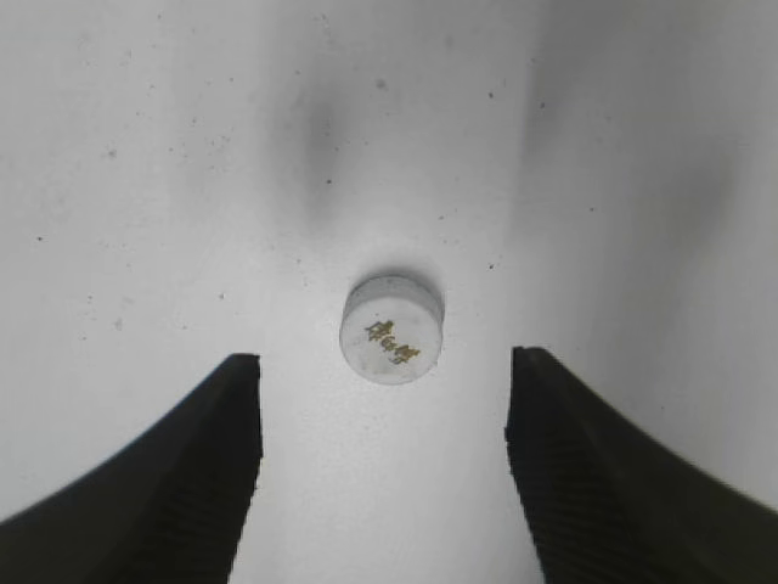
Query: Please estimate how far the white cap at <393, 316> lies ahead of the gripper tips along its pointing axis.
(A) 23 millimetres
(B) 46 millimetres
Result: (B) 46 millimetres
